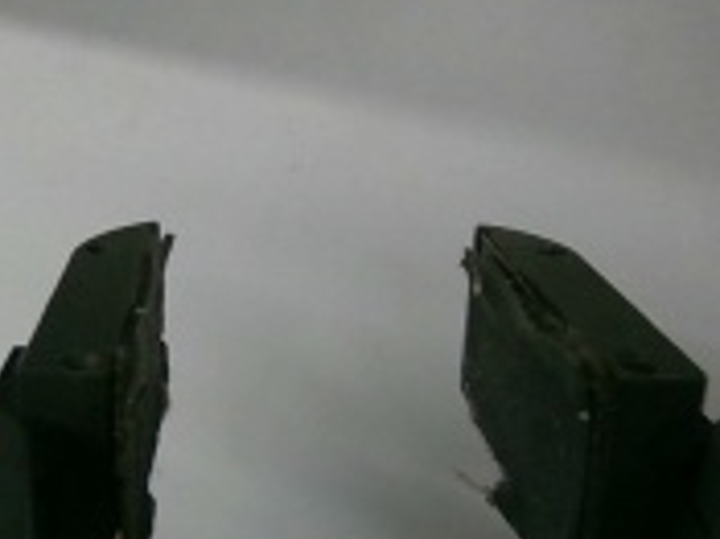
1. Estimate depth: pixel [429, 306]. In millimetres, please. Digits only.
150
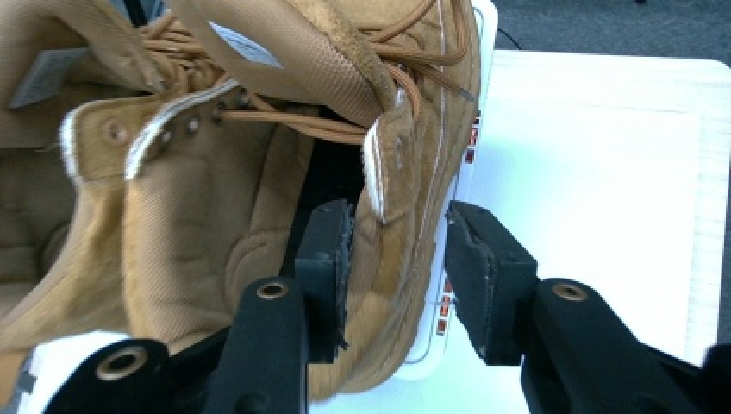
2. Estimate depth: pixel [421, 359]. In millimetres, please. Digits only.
225
